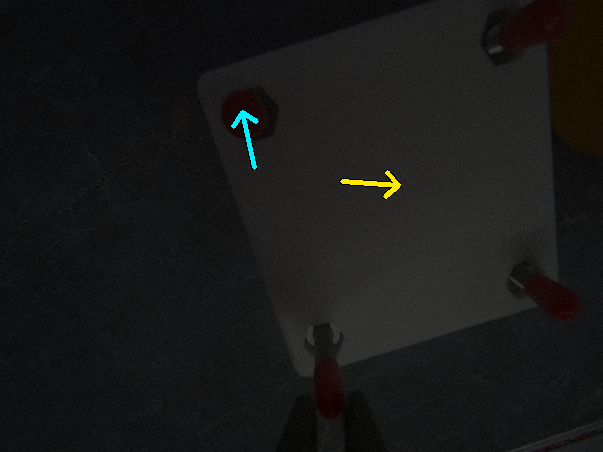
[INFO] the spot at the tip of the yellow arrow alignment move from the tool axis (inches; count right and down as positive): +1.0, -2.0
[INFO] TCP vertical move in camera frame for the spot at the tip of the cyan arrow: up
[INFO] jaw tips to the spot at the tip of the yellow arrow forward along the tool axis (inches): 1.6
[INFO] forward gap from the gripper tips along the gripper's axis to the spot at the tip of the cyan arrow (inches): 0.8
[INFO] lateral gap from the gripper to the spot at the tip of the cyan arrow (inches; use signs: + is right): -0.8
